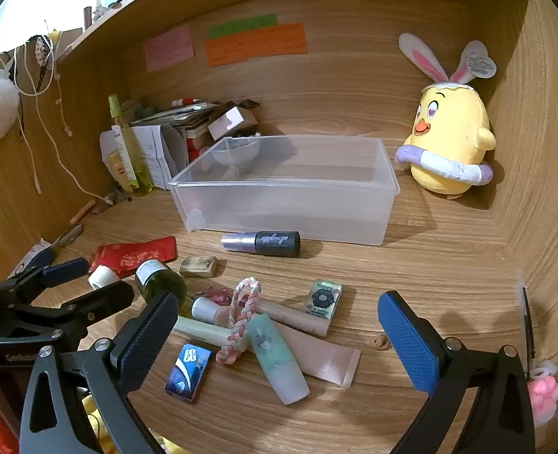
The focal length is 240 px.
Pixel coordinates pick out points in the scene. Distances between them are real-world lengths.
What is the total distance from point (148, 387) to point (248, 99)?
0.457 m

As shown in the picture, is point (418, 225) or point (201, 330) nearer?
point (201, 330)

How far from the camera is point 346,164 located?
359 mm

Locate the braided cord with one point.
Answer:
[239,322]

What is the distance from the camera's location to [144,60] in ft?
1.348

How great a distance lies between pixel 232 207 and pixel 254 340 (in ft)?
0.515

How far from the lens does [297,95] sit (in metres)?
0.407

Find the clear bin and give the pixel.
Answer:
[289,191]

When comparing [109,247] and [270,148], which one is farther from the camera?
[270,148]

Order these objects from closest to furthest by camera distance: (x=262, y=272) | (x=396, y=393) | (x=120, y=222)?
(x=396, y=393)
(x=262, y=272)
(x=120, y=222)

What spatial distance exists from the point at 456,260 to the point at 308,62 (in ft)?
1.315

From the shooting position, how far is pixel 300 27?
316 millimetres

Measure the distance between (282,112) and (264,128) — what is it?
0.054m

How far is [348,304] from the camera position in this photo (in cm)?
20.2

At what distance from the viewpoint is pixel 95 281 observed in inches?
8.02

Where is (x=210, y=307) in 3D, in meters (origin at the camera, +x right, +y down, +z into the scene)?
(-0.059, 0.070, 0.192)

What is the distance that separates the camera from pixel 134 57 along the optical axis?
405 mm

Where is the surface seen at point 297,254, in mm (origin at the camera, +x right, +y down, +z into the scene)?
(20, 29, 252)

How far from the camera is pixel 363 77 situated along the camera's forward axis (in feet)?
1.147
